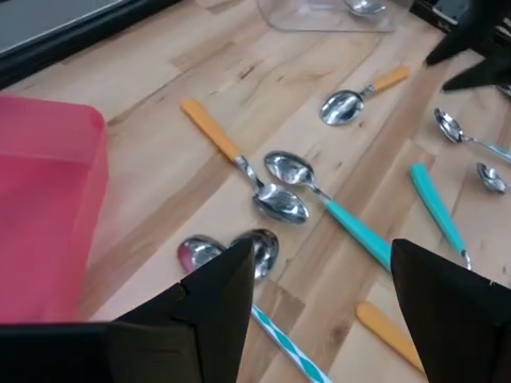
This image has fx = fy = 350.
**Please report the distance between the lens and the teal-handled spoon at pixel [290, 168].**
36.8 cm

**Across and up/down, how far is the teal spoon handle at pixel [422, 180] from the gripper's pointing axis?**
13.9 cm right, 6.4 cm down

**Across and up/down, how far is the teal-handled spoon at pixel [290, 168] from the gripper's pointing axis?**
1.3 cm left, 4.4 cm down

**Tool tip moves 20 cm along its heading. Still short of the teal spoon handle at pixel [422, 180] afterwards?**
yes

